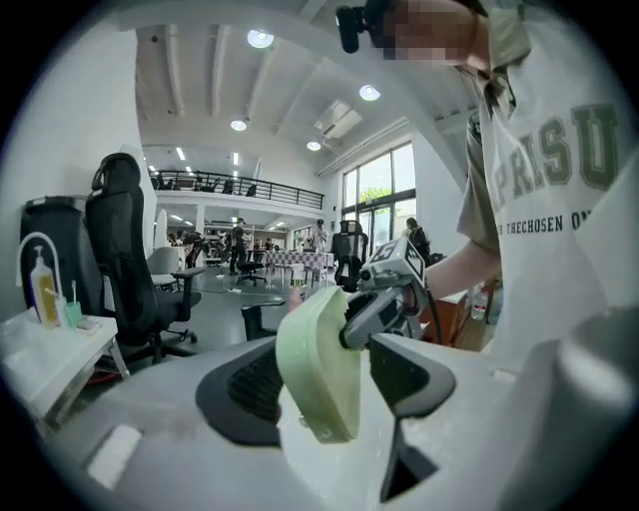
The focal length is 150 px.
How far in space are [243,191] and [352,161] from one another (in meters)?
4.71

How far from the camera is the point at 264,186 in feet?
18.68

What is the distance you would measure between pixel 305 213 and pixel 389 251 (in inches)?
274.34

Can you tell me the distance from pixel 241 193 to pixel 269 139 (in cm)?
269.9

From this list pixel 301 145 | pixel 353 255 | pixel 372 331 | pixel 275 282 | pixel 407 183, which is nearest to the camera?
pixel 372 331

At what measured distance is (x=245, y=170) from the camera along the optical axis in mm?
5856

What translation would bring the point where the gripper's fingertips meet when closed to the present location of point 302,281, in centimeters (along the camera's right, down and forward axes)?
(-8.3, 1.9, 37.0)

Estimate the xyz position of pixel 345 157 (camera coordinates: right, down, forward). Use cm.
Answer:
(82.4, -407.0, 525.3)

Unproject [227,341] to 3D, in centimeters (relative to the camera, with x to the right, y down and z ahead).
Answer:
(-84.9, 71.3, 107.4)

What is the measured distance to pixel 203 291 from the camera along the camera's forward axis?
2220mm

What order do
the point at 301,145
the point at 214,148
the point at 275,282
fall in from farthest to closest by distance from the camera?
the point at 301,145 > the point at 214,148 > the point at 275,282

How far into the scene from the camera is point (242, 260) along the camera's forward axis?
282.3 centimetres

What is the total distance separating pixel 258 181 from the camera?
5.51 metres

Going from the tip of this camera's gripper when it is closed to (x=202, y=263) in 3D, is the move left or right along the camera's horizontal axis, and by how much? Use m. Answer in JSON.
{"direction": "left", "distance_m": 4.362}

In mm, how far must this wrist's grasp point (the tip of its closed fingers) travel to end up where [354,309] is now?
111

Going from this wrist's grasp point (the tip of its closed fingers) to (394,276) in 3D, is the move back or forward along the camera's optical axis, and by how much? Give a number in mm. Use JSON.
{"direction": "forward", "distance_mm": 85}

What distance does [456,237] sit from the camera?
2729mm

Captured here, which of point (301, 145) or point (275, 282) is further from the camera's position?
point (301, 145)

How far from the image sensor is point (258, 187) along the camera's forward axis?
5.75 metres

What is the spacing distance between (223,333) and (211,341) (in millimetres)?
162

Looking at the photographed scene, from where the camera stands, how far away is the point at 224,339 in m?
1.09

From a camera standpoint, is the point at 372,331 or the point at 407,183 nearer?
the point at 372,331

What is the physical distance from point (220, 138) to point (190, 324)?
695.2 cm

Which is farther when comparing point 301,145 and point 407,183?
point 301,145

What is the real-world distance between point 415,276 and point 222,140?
7.69m

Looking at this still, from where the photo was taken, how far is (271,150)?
5.51 metres

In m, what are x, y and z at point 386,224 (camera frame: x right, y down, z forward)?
(2.042, -1.184, 4.705)
